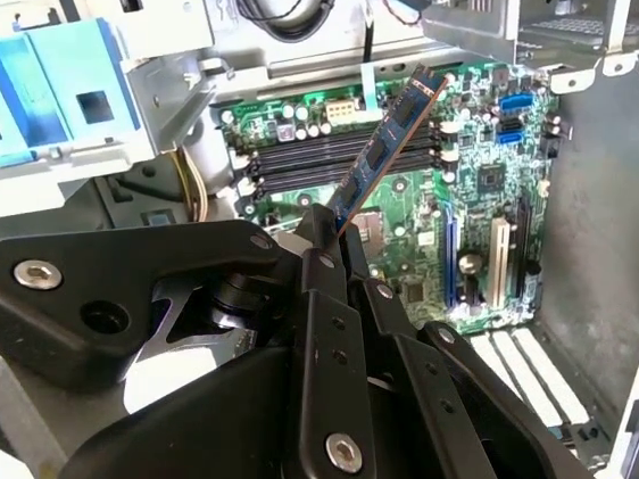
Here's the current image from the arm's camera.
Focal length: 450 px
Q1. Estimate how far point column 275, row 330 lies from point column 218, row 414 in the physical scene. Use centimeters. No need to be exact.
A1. About 4 centimeters apart.

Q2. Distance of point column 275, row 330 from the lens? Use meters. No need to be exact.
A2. The camera is 0.11 meters from point column 275, row 330.

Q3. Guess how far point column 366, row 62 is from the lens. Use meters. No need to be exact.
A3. Point column 366, row 62 sits about 0.30 meters away.

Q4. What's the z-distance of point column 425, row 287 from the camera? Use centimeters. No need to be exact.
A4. 40 centimeters or so.

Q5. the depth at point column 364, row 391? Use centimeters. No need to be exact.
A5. Around 8 centimeters.

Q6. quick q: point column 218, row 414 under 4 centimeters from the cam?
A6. No

